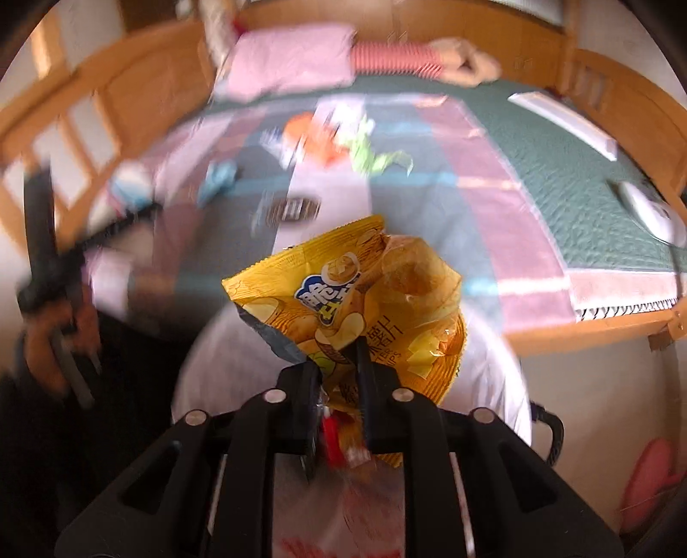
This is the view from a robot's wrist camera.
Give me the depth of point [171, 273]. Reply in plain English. In camera coordinates, point [171, 273] has a depth of 34.2 centimetres.
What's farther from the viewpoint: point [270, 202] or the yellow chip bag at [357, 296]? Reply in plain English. As for point [270, 202] and the yellow chip bag at [357, 296], the farther away is point [270, 202].
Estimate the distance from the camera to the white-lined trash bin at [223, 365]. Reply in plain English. The white-lined trash bin at [223, 365] has a depth from the camera of 21.8 centimetres.
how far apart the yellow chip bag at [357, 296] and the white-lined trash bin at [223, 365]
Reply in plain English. Measured in 3D, the distance from the yellow chip bag at [357, 296] to the white-lined trash bin at [223, 365] is 16.7 centimetres.
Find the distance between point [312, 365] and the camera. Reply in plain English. The camera is separated from point [312, 365] by 9.7 centimetres.
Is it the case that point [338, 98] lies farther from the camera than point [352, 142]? yes
